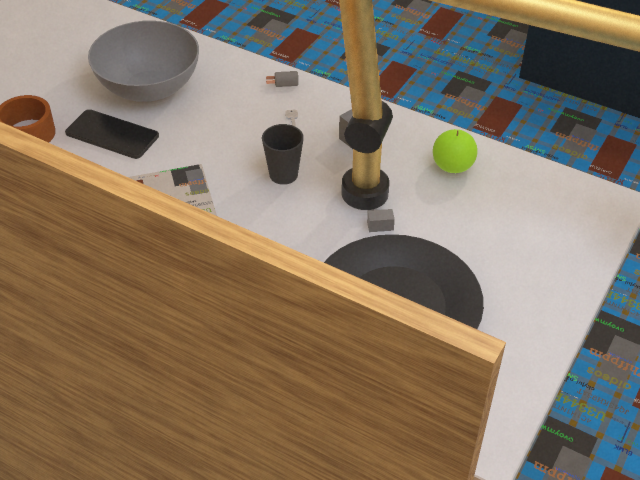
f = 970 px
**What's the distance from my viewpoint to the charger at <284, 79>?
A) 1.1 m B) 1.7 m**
B) 1.7 m

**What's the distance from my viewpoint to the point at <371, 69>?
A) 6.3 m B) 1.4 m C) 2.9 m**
B) 1.4 m

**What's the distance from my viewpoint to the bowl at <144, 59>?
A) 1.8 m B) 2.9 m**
A) 1.8 m

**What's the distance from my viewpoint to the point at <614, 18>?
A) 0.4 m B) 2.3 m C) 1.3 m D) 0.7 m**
C) 1.3 m

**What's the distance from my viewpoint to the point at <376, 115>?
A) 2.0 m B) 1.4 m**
B) 1.4 m

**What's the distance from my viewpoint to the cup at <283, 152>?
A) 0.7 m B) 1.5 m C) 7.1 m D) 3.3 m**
B) 1.5 m

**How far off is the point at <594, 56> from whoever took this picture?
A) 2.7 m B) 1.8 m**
A) 2.7 m

